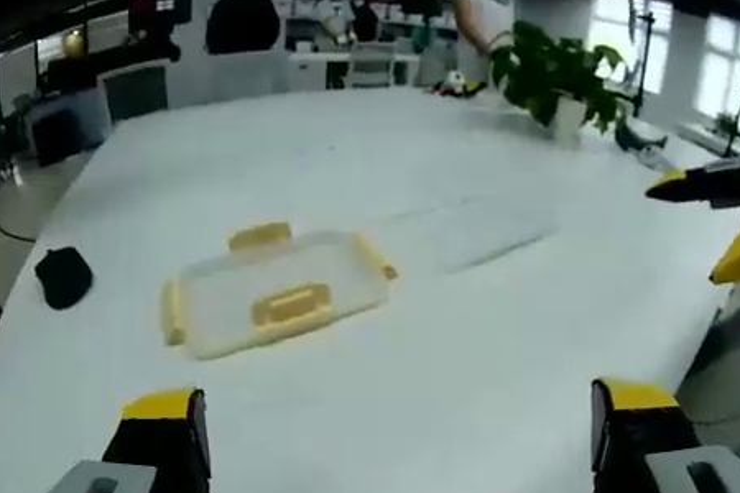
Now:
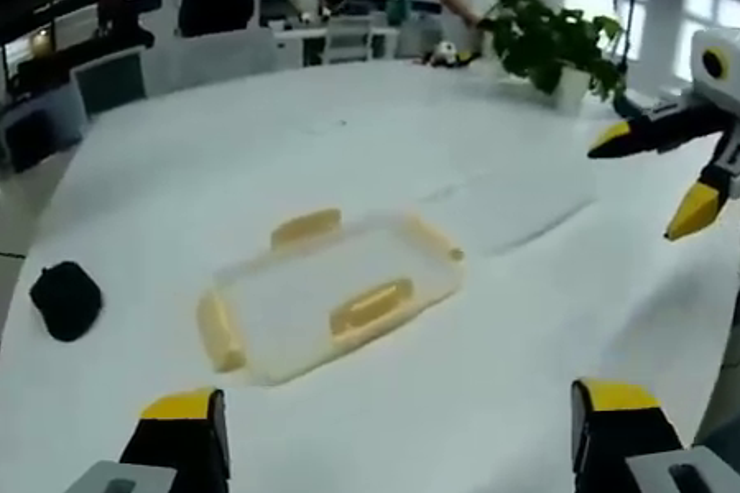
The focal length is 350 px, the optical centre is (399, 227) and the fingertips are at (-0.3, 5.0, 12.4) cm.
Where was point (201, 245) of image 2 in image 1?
[179, 244]
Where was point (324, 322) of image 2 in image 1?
[248, 314]
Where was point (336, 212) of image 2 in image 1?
[286, 226]
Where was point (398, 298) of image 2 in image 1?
[316, 301]
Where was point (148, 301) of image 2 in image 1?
[128, 285]
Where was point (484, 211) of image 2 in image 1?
[434, 234]
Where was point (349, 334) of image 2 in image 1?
[269, 327]
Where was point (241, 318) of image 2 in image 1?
[190, 304]
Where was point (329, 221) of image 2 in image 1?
[280, 233]
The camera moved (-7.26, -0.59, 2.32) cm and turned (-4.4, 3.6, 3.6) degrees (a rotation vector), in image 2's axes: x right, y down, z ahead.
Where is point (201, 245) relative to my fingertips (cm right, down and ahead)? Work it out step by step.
Match in image 1: (179, 244)
Lens distortion: too large to triangulate
Depth by eye ≈ 27.8 cm
Right of the camera ≈ -17.8 cm
Down from the camera ≈ 1.6 cm
From the fingertips = (right, down, depth) - fingertips = (-17.8, 1.6, 27.8) - (-0.3, 5.0, 12.4) = (-17.5, -3.4, 15.4) cm
If I closed now, would that point be between the fingertips? no
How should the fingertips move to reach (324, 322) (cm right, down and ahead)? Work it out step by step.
Match in image 1: (248, 314)
Lens distortion: too large to triangulate
Depth by eye ≈ 22.5 cm
Right of the camera ≈ -5.0 cm
Down from the camera ≈ 6.4 cm
From the fingertips = (right, down, depth) - fingertips = (-5.0, 6.4, 22.5) - (-0.3, 5.0, 12.4) = (-4.7, 1.4, 10.1) cm
If I closed now, would that point be between the fingertips? no
